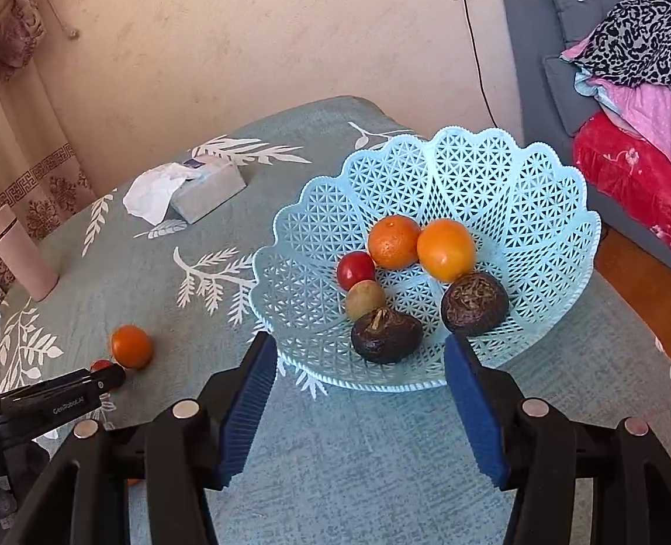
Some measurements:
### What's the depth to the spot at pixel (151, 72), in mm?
920

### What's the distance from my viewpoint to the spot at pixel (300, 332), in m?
0.212

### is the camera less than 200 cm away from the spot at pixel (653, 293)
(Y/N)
Y

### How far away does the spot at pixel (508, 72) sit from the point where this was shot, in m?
1.207

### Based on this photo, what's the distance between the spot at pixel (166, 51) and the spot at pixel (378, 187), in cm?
104.6

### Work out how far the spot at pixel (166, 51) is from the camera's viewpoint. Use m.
0.898

